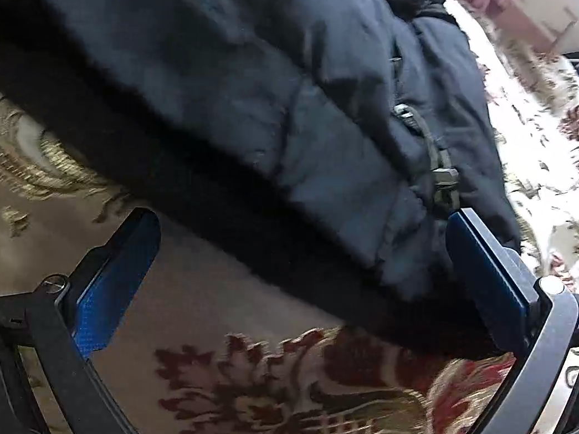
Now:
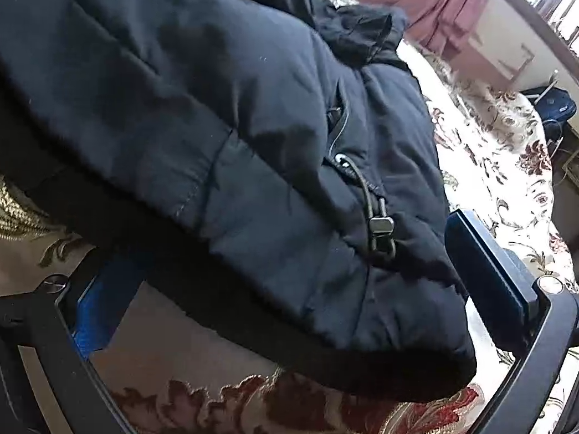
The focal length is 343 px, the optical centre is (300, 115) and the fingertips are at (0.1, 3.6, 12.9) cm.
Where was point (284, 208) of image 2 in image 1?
[358, 156]
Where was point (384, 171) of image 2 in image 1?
[443, 123]
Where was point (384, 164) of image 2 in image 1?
[443, 117]
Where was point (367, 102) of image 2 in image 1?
[421, 54]
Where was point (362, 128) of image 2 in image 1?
[420, 80]
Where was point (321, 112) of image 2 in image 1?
[386, 60]
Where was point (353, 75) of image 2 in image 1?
[406, 27]
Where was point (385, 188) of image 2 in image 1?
[445, 140]
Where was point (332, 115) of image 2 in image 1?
[394, 65]
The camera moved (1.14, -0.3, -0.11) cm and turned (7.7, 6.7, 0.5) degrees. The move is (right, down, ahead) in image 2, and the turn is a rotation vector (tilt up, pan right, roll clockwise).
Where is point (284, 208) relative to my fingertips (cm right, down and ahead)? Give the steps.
In image 1: (358, 156)
Lens distortion: small
Corrected for the turn = (358, 156) rotated by (-7.7, -6.7, -0.5) degrees = (319, 203)
Parallax in x = 319 - 284 = 35 px
Pixels from centre = 319 - 300 = 19 px
Depth = (focal length * move right - pixels from centre * move ahead) / parallax = (343 * 1.14 - 19 * (-0.11)) / 35 = (391.02 - (-2.09)) / 35 = 393.11 / 35 = 11.2 cm
Right of the camera = (x - centre x) * depth / focal length = (284 - 300) * 11.2 / 343 = -0.5 cm
Down from the camera = (y - centre y) * depth / focal length = (208 - 115) * 11.2 / 343 = 3.0 cm
Offset = (right, down, depth) - fingertips = (-0.5, 3.0, 11.2) - (0.1, 3.6, 12.9) = (-0.6, -0.6, -1.7) cm
Between the fingers? yes
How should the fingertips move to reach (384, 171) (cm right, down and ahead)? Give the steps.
In image 1: (443, 123)
Lens distortion: too large to triangulate
Depth by eye: about 18.9 cm
Right of the camera: about 4.8 cm
Down from the camera: about 3.2 cm
Offset = (right, down, depth) - fingertips = (4.8, 3.2, 18.9) - (0.1, 3.6, 12.9) = (4.7, -0.4, 6.0) cm
Between the fingers? no
